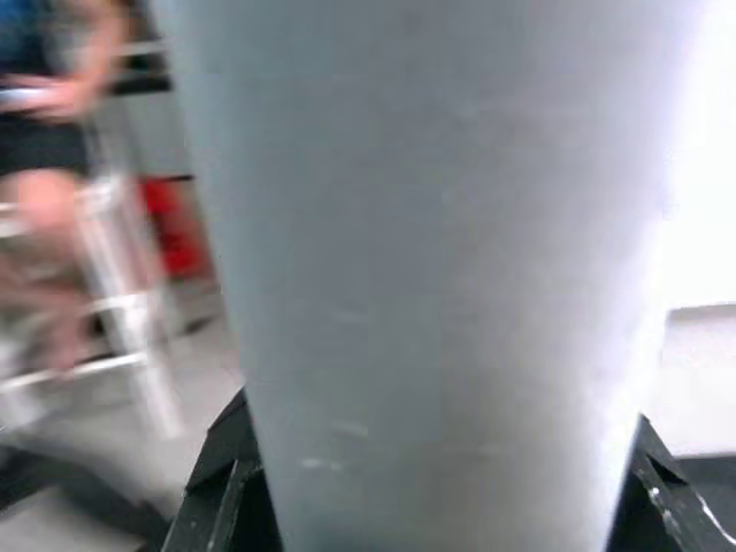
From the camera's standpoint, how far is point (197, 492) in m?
0.06

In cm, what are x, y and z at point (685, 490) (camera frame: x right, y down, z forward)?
(4.4, 3.0, 6.3)

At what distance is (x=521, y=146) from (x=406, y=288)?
17 mm

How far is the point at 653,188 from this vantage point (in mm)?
46

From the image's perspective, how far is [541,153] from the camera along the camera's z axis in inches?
1.63

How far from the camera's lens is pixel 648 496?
0.201 feet

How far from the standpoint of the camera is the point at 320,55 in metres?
0.04

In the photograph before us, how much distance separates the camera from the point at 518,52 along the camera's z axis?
0.128ft

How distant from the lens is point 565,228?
0.04 meters

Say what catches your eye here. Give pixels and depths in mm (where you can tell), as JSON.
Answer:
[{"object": "blurred person", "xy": [52, 171]}, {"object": "leg", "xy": [436, 265], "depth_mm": 45}]

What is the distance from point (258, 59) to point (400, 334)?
30mm

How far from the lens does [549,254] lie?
0.148 ft

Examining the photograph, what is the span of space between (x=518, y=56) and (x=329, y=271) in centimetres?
2.6

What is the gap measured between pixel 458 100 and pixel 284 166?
0.057 feet

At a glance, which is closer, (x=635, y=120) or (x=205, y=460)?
(x=635, y=120)

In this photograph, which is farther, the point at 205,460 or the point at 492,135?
the point at 205,460

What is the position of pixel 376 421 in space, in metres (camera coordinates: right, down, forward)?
(0.001, 0.017, 0.054)
